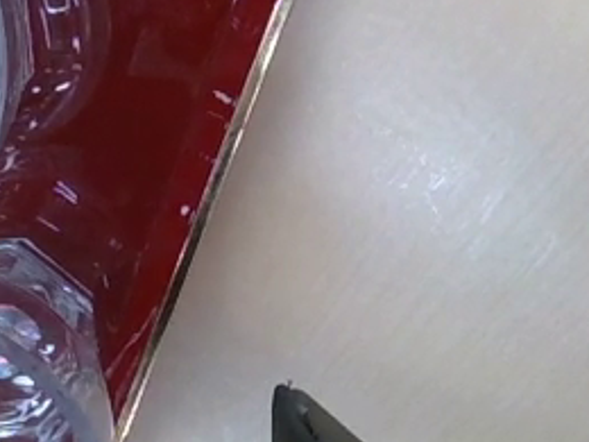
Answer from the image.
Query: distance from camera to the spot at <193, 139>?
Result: 18.0 centimetres
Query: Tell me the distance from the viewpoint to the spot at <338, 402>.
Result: 20.3 centimetres
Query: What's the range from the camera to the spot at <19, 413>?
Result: 18.9 centimetres
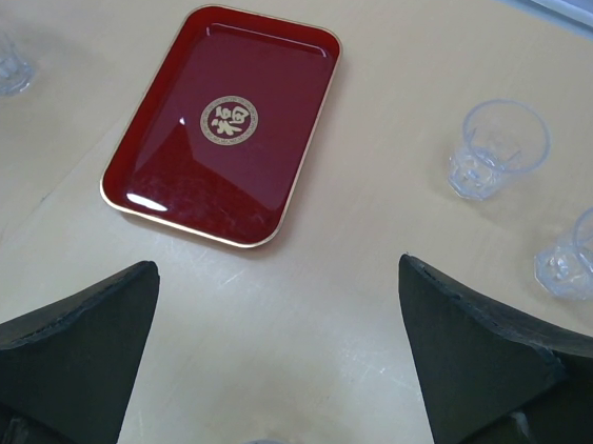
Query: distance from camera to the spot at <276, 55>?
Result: 42.2 centimetres
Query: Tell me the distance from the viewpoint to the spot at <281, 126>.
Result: 39.2 centimetres
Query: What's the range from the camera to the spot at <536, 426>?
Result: 6.7 centimetres
